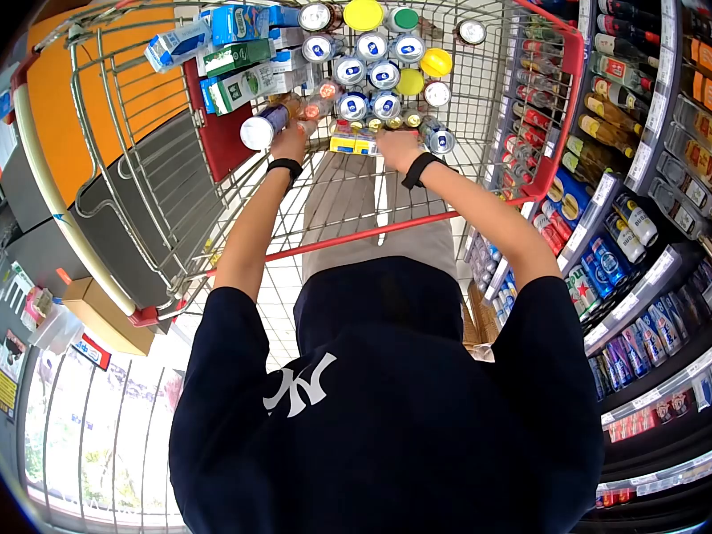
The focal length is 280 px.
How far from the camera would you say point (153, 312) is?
15.41 inches

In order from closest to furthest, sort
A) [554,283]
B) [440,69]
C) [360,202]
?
[554,283], [440,69], [360,202]

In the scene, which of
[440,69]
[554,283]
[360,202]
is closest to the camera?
[554,283]

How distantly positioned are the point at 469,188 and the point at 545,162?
22.2cm

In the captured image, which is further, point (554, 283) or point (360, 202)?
point (360, 202)

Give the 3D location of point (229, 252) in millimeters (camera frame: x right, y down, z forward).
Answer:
(-158, -17, 315)

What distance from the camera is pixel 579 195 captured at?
2.065ft

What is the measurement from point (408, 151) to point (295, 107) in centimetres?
34.1

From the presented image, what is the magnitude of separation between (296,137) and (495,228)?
0.42m

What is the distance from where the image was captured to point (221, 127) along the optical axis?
0.41 metres

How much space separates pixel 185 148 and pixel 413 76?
1.579 feet

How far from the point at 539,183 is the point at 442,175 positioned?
23.2cm

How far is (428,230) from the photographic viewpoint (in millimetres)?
569

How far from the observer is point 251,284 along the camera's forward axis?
319mm

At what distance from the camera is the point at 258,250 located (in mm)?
344

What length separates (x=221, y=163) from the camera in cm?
45.3

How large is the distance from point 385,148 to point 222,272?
1.136ft

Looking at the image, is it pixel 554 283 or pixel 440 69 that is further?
pixel 440 69

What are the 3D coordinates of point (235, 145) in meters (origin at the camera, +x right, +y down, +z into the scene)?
(-0.237, -0.232, 0.457)

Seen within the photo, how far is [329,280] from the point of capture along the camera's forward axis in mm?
540

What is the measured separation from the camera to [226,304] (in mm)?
283

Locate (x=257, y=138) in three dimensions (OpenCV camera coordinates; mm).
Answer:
(-186, -237, 446)
